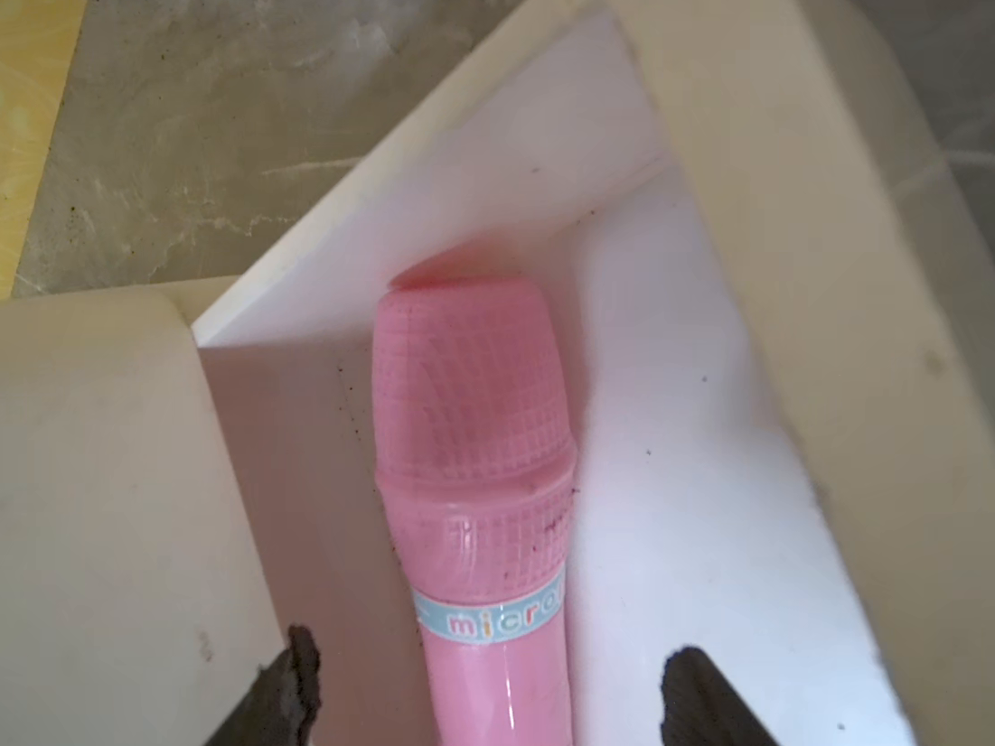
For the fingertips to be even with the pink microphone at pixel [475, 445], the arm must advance 4.7 cm.
